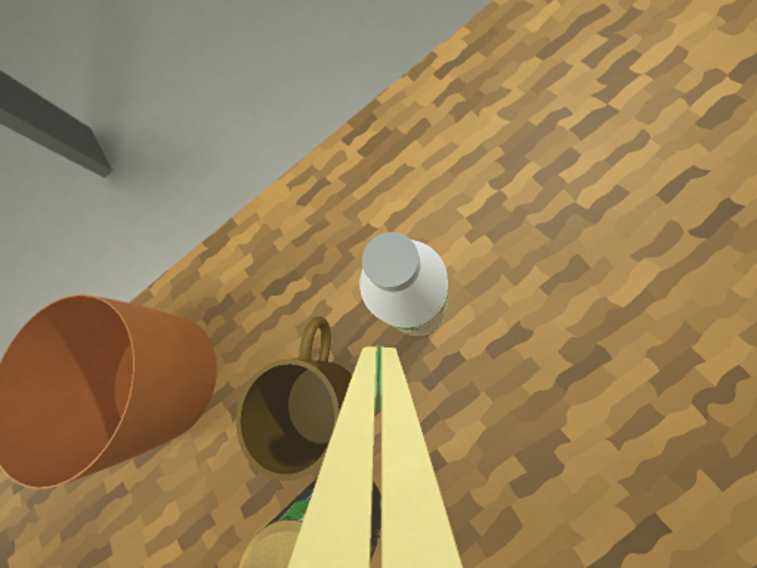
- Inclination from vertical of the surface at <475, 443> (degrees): 90 degrees
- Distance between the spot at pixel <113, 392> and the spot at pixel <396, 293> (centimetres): 39.4 centimetres
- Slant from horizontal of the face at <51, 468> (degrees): 88 degrees
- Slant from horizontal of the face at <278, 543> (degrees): 0 degrees
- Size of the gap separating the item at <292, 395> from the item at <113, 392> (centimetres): 7.7 centimetres
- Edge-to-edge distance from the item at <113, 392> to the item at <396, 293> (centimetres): 19.7 centimetres
